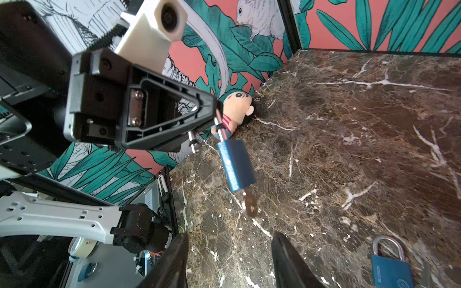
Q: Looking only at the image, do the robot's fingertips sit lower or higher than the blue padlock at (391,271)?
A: Higher.
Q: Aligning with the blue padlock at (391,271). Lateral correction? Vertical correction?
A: 21 cm right; 14 cm down.
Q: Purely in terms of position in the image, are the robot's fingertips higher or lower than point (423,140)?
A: Lower.
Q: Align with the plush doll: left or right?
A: Right.
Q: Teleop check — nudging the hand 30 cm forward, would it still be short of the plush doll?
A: Yes.
